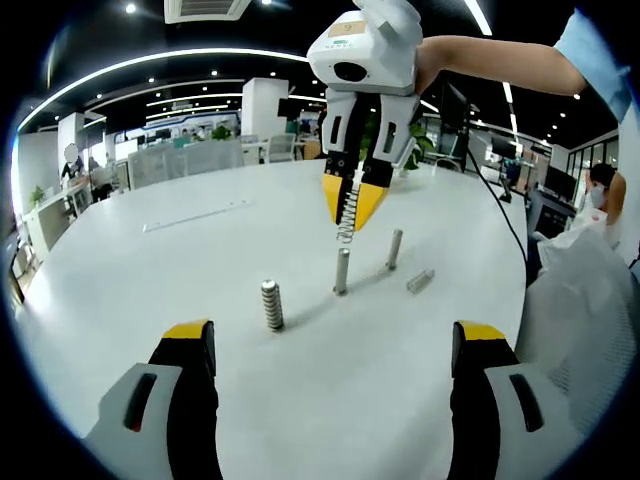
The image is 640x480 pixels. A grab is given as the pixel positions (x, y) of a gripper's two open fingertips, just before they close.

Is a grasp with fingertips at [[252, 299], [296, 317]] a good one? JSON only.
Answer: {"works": true}

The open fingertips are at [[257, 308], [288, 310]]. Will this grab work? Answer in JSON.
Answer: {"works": true}

